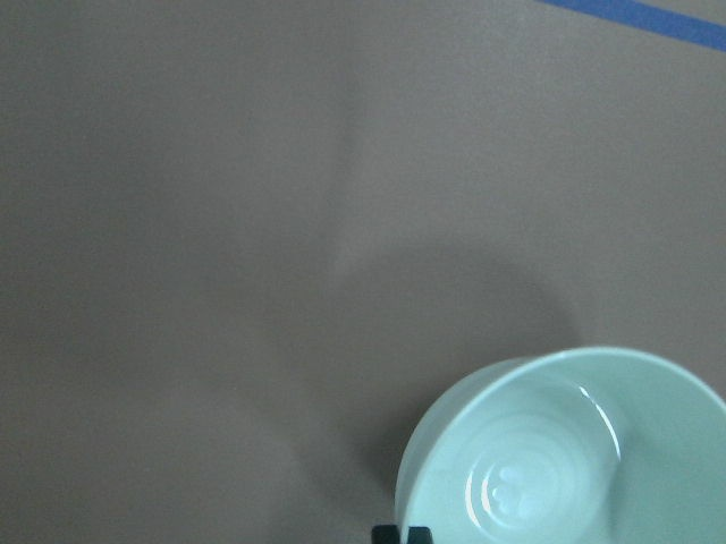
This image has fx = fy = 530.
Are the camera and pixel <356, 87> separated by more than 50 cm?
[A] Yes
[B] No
B
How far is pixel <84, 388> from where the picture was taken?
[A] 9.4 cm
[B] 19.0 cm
B
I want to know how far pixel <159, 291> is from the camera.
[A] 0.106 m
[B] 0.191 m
B
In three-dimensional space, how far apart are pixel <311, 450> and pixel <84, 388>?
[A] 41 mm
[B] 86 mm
B
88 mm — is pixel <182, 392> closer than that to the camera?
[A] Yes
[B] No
B
